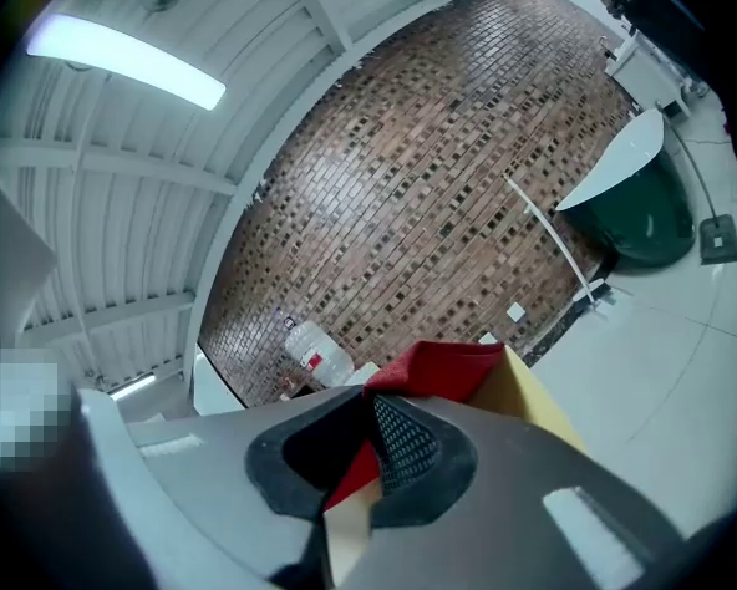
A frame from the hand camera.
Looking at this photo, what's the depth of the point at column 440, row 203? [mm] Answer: Approximately 1015 mm.
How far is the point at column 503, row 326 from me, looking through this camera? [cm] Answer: Around 102.0 cm.
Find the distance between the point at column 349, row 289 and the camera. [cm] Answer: About 125.9 cm from the camera.
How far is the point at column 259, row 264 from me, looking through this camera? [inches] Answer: About 57.2 in from the camera.
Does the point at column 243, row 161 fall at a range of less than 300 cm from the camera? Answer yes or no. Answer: Yes.
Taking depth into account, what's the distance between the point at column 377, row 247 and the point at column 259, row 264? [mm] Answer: Roughly 1017 mm.
